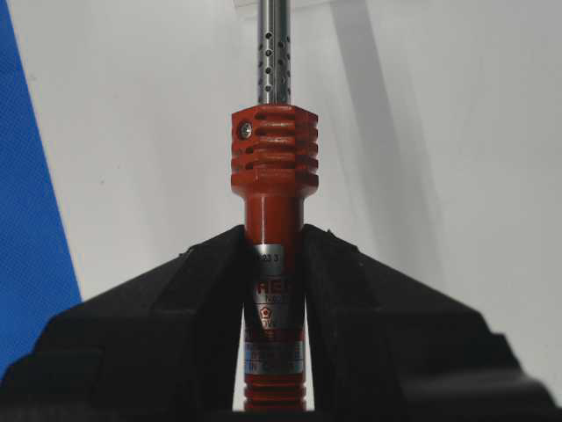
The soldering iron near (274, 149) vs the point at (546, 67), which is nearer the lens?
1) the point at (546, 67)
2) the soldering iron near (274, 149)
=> 2
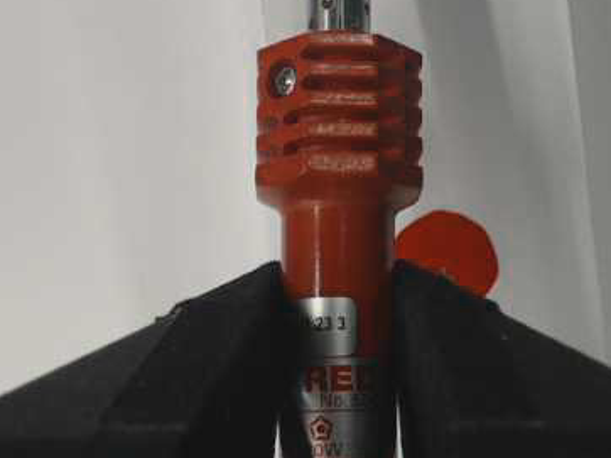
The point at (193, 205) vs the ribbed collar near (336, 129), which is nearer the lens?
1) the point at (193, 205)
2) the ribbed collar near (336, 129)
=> 2
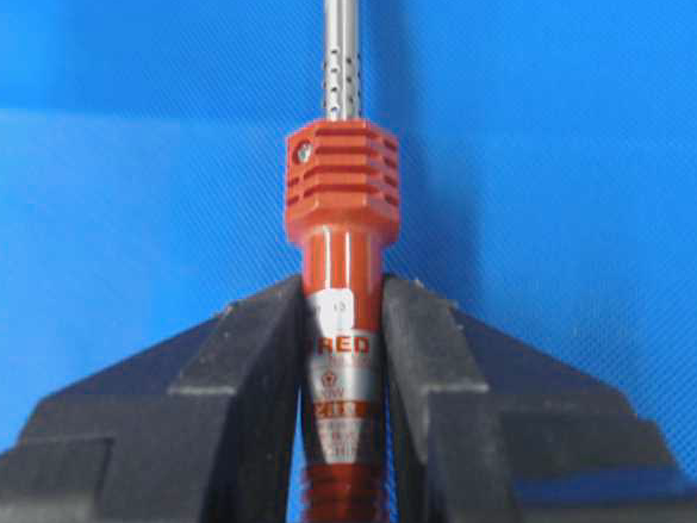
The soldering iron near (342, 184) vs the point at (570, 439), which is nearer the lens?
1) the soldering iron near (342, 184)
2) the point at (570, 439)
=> 2
